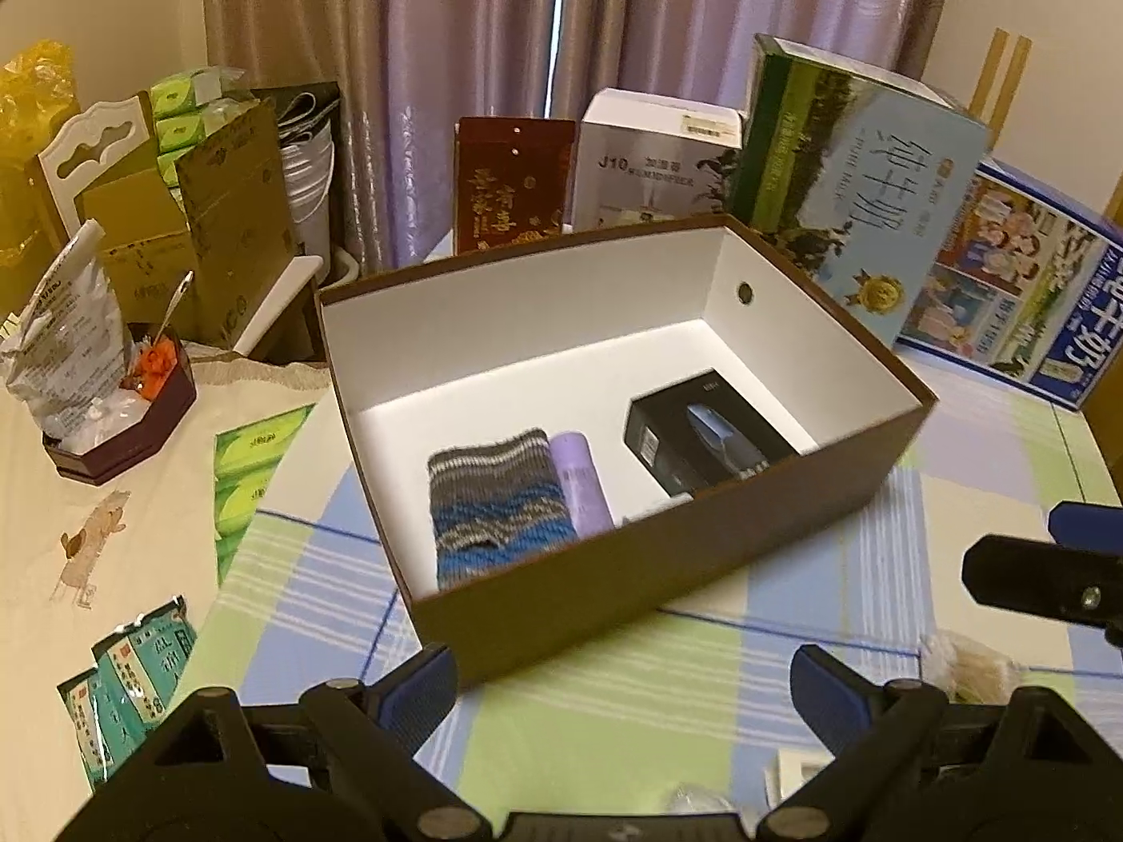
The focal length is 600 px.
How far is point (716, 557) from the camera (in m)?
0.351
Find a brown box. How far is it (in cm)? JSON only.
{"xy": [681, 552], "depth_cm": 31.6}
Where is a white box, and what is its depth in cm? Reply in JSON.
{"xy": [649, 173], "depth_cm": 44.9}
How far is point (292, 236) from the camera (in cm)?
110.0
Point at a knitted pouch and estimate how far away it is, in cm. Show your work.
Location: (497, 512)
Endpoints: (432, 524), (561, 486)
Size in pixels = √((561 - 432)² + (524 - 486)²) = 134 px
Real size ≈ 8.5 cm
Depth = focal length × real size / size in pixels = 600 × 8.5 / 134 = 38.1 cm
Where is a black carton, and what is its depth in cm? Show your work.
Location: (705, 440)
Endpoints: (637, 458), (759, 413)
Size in pixels = √((759 - 637)² + (458 - 413)²) = 130 px
Real size ≈ 9.4 cm
Depth = focal length × real size / size in pixels = 600 × 9.4 / 130 = 43.4 cm
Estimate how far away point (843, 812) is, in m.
0.062
